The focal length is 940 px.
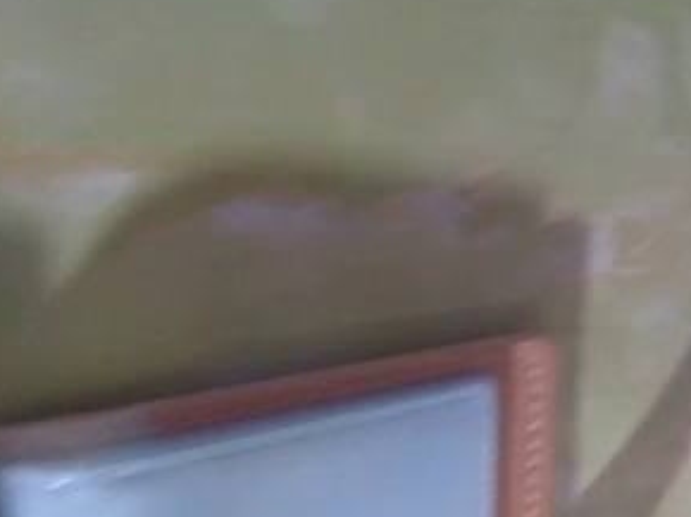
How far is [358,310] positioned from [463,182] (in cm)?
2.3

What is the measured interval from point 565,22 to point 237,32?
4.7 cm

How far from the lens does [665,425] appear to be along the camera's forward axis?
157mm

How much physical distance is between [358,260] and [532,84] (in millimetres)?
35

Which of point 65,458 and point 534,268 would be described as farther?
point 534,268

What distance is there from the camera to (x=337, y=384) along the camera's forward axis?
124mm

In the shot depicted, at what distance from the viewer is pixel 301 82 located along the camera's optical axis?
11.6 centimetres

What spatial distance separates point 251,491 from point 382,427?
1.8cm

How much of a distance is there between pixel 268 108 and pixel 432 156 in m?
0.023

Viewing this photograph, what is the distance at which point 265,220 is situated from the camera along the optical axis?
0.117 m

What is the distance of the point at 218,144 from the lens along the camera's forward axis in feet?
0.369

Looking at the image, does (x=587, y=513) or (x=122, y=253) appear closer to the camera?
(x=122, y=253)

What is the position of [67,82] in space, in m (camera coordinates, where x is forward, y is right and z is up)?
(0.105, -0.028, 0.018)

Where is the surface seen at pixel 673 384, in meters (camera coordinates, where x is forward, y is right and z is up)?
(0.155, 0.057, -0.021)

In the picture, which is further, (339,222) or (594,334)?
(594,334)

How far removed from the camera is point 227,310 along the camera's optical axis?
117 mm

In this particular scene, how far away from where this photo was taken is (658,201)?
0.145m

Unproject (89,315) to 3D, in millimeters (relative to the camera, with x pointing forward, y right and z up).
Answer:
(110, -28, -7)

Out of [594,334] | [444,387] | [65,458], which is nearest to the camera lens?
[65,458]

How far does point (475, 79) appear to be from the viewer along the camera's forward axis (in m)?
0.126

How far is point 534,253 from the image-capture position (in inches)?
5.37

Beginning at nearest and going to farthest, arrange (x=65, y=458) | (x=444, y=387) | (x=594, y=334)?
(x=65, y=458), (x=444, y=387), (x=594, y=334)

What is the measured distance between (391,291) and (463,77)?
0.097 feet
